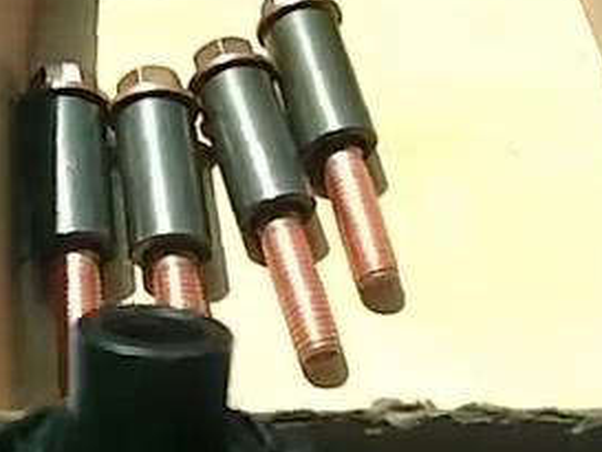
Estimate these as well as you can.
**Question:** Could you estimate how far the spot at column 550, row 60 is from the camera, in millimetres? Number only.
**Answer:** 256

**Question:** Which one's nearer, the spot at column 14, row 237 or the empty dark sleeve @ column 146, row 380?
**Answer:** empty dark sleeve @ column 146, row 380

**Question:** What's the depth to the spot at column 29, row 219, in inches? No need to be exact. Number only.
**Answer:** 8

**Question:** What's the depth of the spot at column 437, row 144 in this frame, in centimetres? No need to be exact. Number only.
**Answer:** 24

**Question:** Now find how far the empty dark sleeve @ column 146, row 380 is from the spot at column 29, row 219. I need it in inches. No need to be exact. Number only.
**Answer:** 4

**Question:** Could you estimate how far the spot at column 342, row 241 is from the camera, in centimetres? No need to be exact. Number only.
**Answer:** 22

